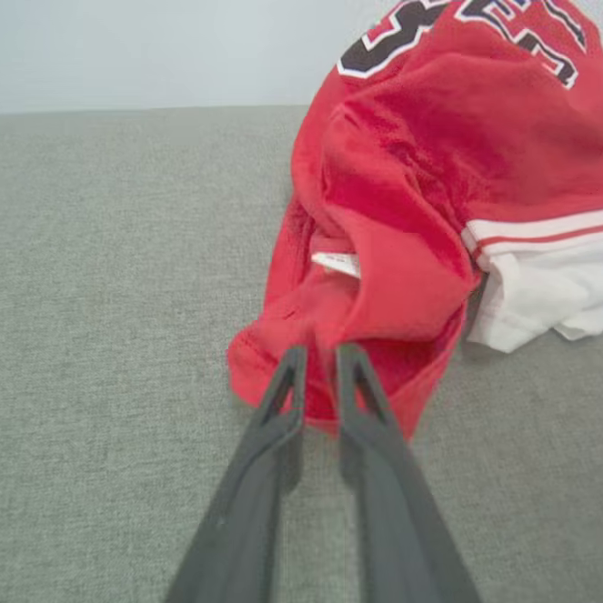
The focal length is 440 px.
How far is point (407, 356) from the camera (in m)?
0.142
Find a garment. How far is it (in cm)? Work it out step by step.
Location: (461, 181)
Opposite edges: (331, 70), (503, 352)
Size in the image = √((503 - 331)² + (352 - 70)²) = 330 px
Physical size ≈ 15.6 cm
Depth = focal length · physical size / size in the image = 440 · 15.6 / 330 = 20.8 cm
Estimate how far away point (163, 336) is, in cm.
19.2
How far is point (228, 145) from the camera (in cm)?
30.8
